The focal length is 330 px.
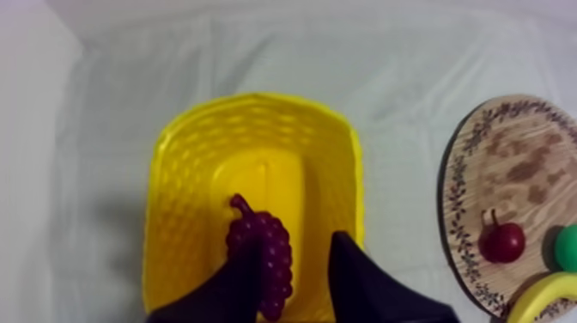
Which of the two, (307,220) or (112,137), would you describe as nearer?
(307,220)

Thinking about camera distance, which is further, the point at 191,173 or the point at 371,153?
the point at 371,153

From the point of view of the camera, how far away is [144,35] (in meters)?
0.456

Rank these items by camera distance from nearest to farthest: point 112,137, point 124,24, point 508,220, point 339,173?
1. point 339,173
2. point 508,220
3. point 112,137
4. point 124,24

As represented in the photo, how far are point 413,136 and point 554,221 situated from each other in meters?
0.246

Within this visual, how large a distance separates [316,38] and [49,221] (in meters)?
0.470

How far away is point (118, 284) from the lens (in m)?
0.360

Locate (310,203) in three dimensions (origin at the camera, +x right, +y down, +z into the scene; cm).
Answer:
(2.5, 4.4, 38.0)

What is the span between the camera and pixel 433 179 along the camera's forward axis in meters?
0.382

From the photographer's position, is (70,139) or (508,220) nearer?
(508,220)

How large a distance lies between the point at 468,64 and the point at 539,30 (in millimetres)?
208

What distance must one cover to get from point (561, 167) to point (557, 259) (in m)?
0.136

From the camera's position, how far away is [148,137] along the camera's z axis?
0.412 m

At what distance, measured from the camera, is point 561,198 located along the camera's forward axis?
1.158 feet

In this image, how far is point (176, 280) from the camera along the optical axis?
0.299m

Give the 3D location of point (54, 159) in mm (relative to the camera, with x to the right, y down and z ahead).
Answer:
(-351, -8, 409)

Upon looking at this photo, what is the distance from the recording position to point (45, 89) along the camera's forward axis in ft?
1.323

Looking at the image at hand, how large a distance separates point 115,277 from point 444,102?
487 mm

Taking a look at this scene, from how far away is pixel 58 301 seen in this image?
35.5 centimetres

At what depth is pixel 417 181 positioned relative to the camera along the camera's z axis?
0.383m

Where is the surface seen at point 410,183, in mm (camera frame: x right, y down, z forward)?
(148, 23, 383)

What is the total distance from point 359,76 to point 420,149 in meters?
0.125

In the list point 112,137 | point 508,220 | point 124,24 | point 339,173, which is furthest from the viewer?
point 124,24
